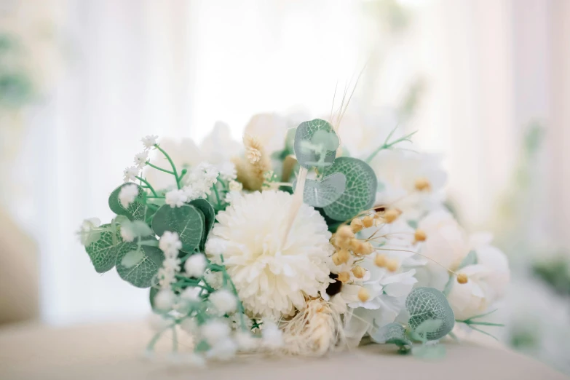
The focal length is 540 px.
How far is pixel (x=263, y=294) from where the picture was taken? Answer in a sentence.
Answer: From where the picture was taken, pixel (x=263, y=294) is about 318 millimeters away.
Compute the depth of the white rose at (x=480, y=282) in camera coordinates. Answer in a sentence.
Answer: The depth of the white rose at (x=480, y=282) is 374 millimeters.
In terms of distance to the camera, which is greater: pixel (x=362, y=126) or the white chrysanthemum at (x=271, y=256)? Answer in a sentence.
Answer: Looking at pixel (x=362, y=126) and the white chrysanthemum at (x=271, y=256), the one further back is pixel (x=362, y=126).
